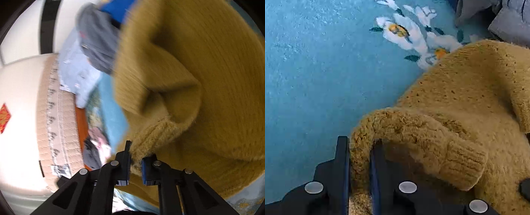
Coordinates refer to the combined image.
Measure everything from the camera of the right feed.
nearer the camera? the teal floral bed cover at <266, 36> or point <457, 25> the teal floral bed cover at <266, 36>
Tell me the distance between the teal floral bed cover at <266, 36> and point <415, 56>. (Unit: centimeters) about 17.0 cm
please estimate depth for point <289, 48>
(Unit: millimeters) about 209 mm
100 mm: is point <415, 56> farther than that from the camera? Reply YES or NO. YES
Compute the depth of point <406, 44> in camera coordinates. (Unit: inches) about 10.6 in
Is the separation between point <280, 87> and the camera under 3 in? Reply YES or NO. NO
